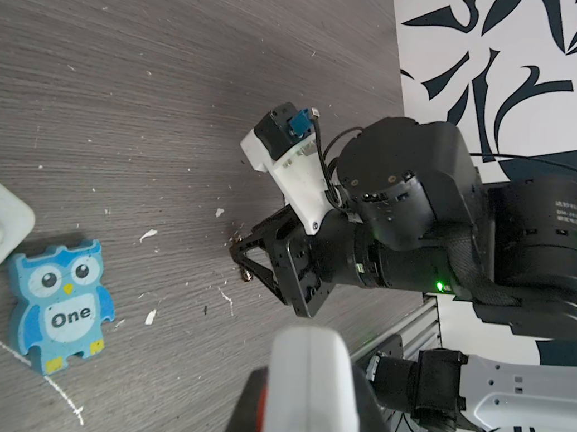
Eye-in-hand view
Operator: distance from camera to pixel (378, 283)?
[1] 9.6 centimeters
[2] 16.2 centimeters
[3] 5.6 centimeters
[4] 27.6 centimeters
Robot: [4]
Operator: distance from camera to pixel (107, 106)?
[1] 28.6 centimeters
[2] 13.5 centimeters
[3] 6.4 centimeters
Robot: [1]
Operator: distance from camera to pixel (258, 253)?
[1] 35.8 centimeters
[2] 8.5 centimeters
[3] 17.4 centimeters
[4] 4.1 centimeters
Robot: [1]
Operator: distance from camera to pixel (258, 30)?
[1] 42.3 centimeters
[2] 88.5 centimeters
[3] 20.2 centimeters
[4] 185.0 centimeters
Robot: [1]
Operator: distance from camera to pixel (147, 310)?
[1] 62.4 centimeters
[2] 30.7 centimeters
[3] 21.5 centimeters
[4] 43.8 centimeters
Robot: [2]
Operator: distance from camera to pixel (523, 26)?
[1] 24.0 centimeters
[2] 67.4 centimeters
[3] 40.2 centimeters
[4] 14.3 centimeters
Robot: [2]
Operator: In the actual world, pixel (557, 63) is how far from pixel (258, 30)?
[1] 57.7 centimeters
[2] 225.0 centimeters
[3] 113.9 centimeters
[4] 29.2 centimeters
Robot: [1]
